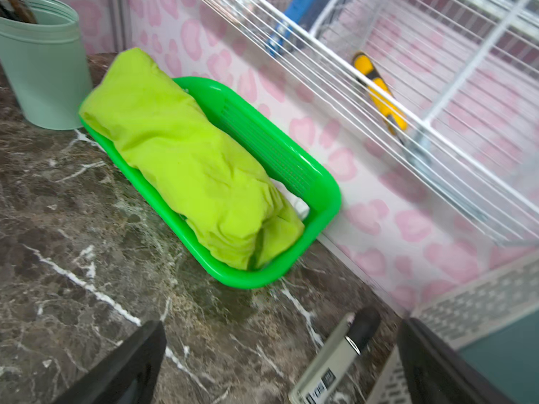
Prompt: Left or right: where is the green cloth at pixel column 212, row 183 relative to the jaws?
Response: left

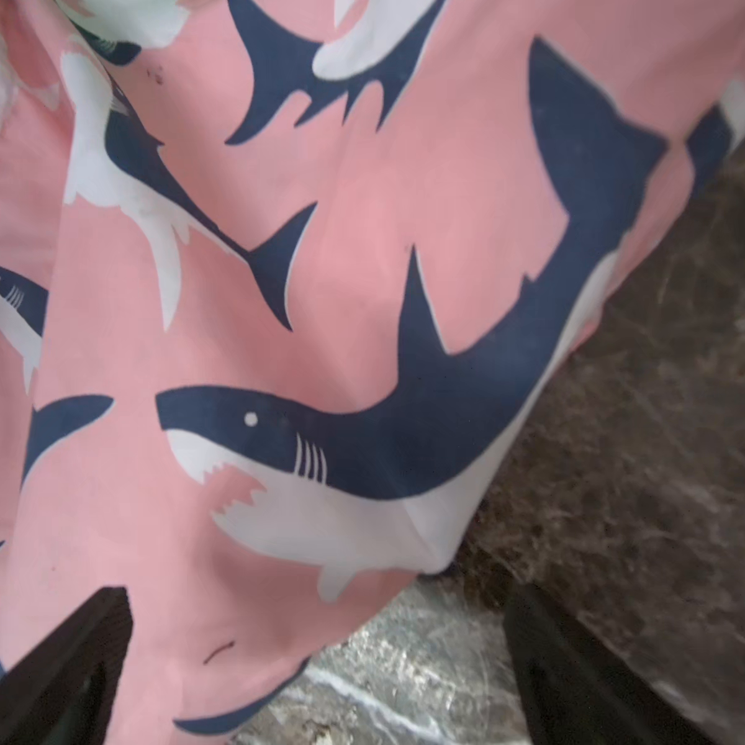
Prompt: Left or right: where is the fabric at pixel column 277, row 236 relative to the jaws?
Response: left

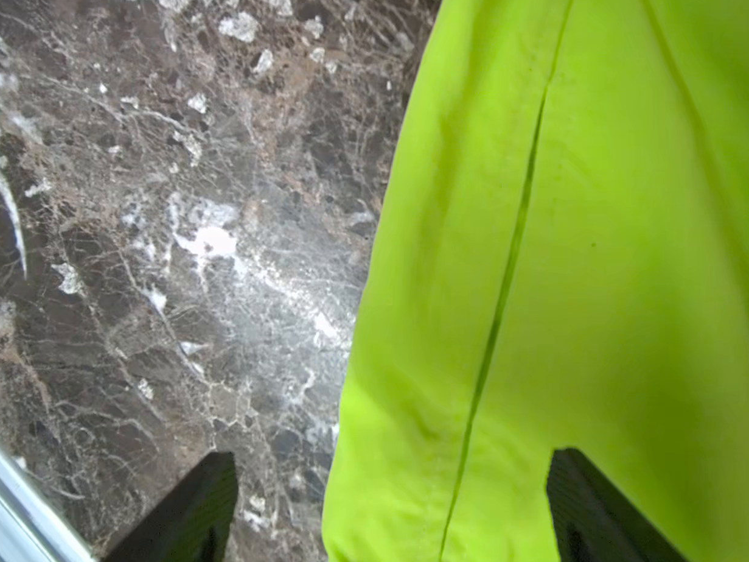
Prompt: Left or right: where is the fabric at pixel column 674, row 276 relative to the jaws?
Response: right

